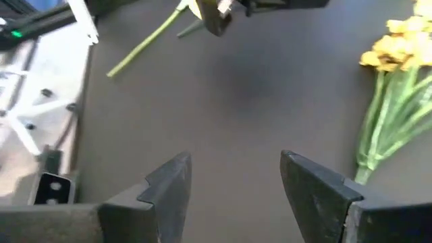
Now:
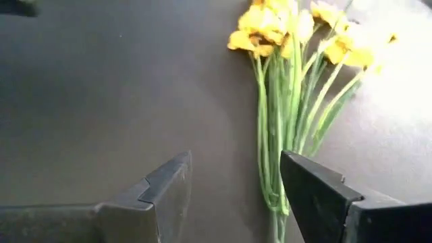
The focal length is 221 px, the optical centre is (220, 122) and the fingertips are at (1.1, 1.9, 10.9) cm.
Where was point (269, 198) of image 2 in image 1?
[360, 156]
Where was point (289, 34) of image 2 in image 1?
[414, 55]
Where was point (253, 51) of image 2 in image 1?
[378, 66]
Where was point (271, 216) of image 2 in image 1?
[358, 168]
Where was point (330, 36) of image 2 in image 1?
out of view
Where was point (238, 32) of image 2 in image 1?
[369, 52]
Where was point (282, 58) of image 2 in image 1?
[401, 72]
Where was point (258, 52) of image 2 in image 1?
[382, 67]
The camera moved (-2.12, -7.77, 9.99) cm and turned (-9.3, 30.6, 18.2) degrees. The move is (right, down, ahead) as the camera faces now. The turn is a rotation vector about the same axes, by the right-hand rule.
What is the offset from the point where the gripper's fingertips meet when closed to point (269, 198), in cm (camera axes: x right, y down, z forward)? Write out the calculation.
Match in image 1: (360, 156)
Lens distortion: small
Without the rotation = (360, 156) rotated by (9.3, -30.6, -18.2) degrees = (226, 96)
Shift in y = 96 - 198 = -102 px
Pixels from centre = 96 - 122 = -26 px
Depth = (focal length * move down - pixels from centre * move ahead) / shift = (221 * (-7.77) - (-26) * 9.99) / (-102) = (-1717.17 - (-259.74)) / (-102) = -1457.43 / (-102) = 14.3 cm
Right of the camera = (x - centre x) * depth / focal length = (269 - 220) * 14.3 / 221 = 3.2 cm
Down from the camera = (y - centre y) * depth / focal length = (198 - 122) * 14.3 / 221 = 4.9 cm
Offset = (right, down, depth) - fingertips = (3.2, 4.9, 14.3) - (1.1, 1.9, 10.9) = (2.1, 3.0, 3.4) cm
Between the fingers? no
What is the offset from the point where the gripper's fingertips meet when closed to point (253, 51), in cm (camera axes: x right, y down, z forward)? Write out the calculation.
Match in image 1: (378, 66)
Lens distortion: small
Without the rotation = (378, 66) rotated by (9.3, -30.6, -18.2) degrees = (219, 15)
Shift in y = 15 - 51 = -36 px
Pixels from centre = 15 - 122 = -107 px
Depth = (focal length * move down - pixels from centre * move ahead) / shift = (221 * (-7.77) - (-107) * 9.99) / (-36) = (-1717.17 - (-1068.93)) / (-36) = -648.24 / (-36) = 18.0 cm
Right of the camera = (x - centre x) * depth / focal length = (253 - 220) * 18.0 / 221 = 2.7 cm
Down from the camera = (y - centre y) * depth / focal length = (51 - 122) * 18.0 / 221 = -5.8 cm
Offset = (right, down, depth) - fingertips = (2.7, -5.8, 18.0) - (1.1, 1.9, 10.9) = (1.6, -7.7, 7.1) cm
Between the fingers? no
